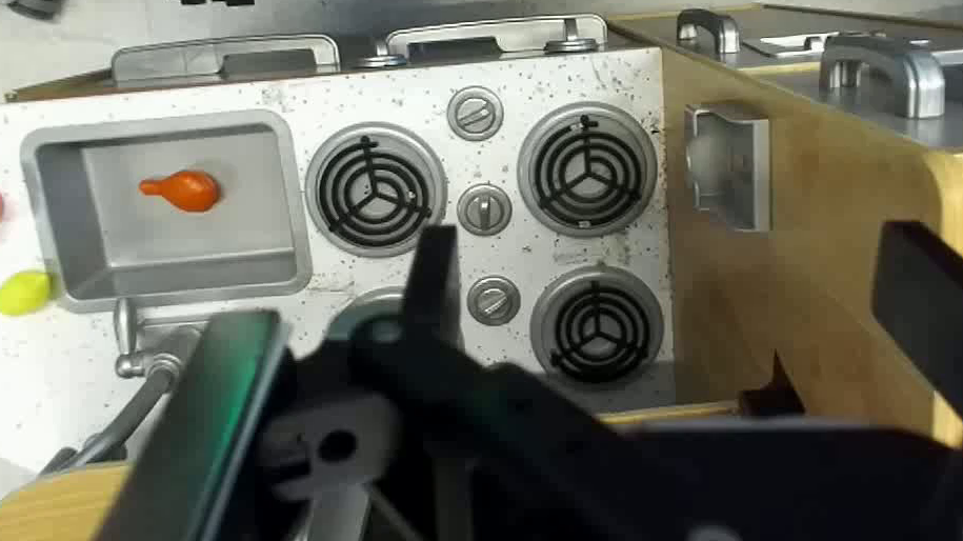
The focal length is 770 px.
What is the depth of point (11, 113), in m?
0.716
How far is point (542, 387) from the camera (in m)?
0.094
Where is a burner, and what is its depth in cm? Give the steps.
Position in the image: (375, 172)
Endpoints: (327, 236), (421, 142)
Size in pixels = √((421 − 327)² + (236 − 142)²) = 133 px
Real size ≈ 12.9 cm
Distance from the camera = focal length × real size / size in pixels = 770 × 12.9 / 133 = 74.7 cm
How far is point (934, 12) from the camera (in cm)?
126.0
